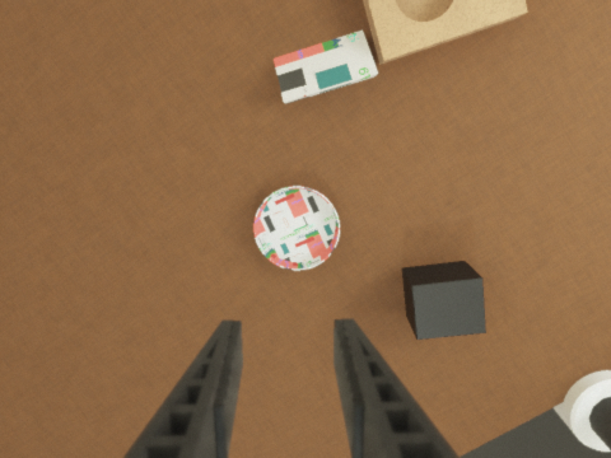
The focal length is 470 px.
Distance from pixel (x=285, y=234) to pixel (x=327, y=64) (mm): 178 mm
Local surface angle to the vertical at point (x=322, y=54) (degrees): 53 degrees
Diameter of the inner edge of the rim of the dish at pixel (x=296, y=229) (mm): 87 mm
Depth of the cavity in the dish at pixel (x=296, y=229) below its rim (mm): 14 mm
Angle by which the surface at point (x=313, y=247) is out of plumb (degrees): 90 degrees
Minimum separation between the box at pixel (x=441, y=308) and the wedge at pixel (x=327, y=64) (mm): 201 mm
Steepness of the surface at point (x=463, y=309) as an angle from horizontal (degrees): 0 degrees
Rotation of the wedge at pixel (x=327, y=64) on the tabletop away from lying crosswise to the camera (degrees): 16 degrees
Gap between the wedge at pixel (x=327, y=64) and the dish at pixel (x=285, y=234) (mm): 83 mm
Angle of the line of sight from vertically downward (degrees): 13 degrees
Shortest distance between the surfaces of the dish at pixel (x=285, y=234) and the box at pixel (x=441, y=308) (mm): 77 mm
